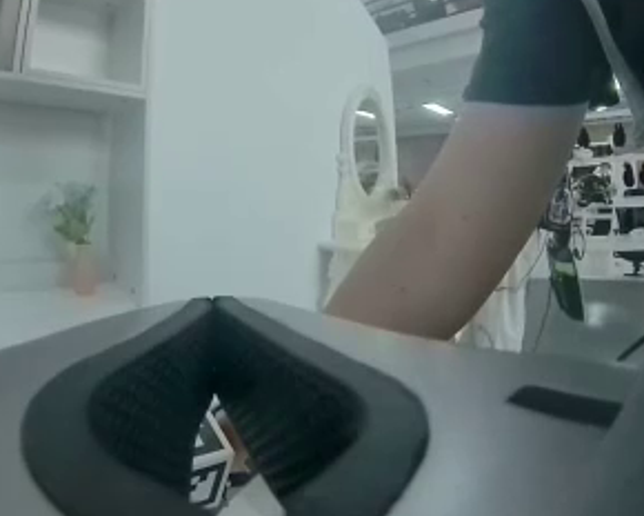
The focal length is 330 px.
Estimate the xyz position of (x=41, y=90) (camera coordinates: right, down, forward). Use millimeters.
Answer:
(-557, -310, 452)

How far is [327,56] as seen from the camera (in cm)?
167.1

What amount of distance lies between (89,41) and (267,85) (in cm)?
78.8

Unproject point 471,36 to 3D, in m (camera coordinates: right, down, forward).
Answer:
(1.963, -2.386, 3.495)

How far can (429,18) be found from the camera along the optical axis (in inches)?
149.80

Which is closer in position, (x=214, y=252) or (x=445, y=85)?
(x=214, y=252)

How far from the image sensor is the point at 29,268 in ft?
2.19

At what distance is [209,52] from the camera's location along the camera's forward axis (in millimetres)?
995

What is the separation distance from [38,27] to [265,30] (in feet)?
3.22

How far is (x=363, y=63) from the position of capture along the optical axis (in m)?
2.05

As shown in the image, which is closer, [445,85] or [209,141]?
[209,141]

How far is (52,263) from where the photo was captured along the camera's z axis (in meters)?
0.71

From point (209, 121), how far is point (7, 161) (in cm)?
68.5

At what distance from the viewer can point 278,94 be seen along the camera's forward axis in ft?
4.45

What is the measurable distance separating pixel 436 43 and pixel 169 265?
166.97 inches

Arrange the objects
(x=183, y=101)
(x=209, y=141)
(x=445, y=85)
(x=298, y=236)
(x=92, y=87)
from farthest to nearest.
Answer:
1. (x=445, y=85)
2. (x=298, y=236)
3. (x=209, y=141)
4. (x=183, y=101)
5. (x=92, y=87)

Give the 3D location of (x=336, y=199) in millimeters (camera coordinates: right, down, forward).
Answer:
(85, -313, 1874)

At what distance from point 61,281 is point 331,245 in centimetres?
123.9

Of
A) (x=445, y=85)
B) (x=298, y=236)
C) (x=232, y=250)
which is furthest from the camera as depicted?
(x=445, y=85)

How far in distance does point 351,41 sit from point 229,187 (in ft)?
4.76

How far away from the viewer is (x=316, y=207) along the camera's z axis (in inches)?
67.17

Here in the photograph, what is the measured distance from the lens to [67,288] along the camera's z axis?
0.76 meters

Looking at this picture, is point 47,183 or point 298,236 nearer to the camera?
point 47,183
